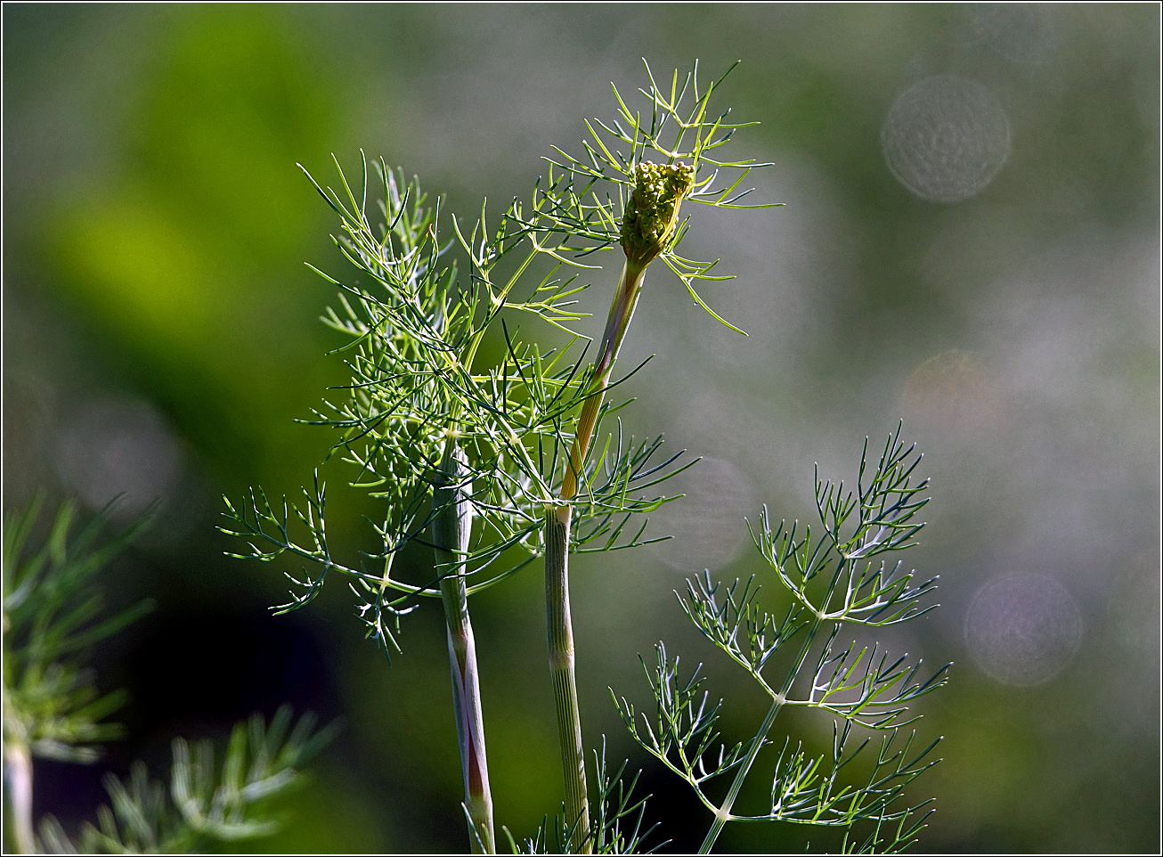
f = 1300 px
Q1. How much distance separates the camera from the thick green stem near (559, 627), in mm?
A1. The camera is 184 millimeters from the thick green stem near (559, 627).

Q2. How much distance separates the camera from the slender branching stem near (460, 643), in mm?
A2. The camera is 190 millimeters from the slender branching stem near (460, 643).

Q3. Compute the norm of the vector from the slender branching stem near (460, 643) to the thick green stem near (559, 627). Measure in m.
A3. It's about 0.016 meters.

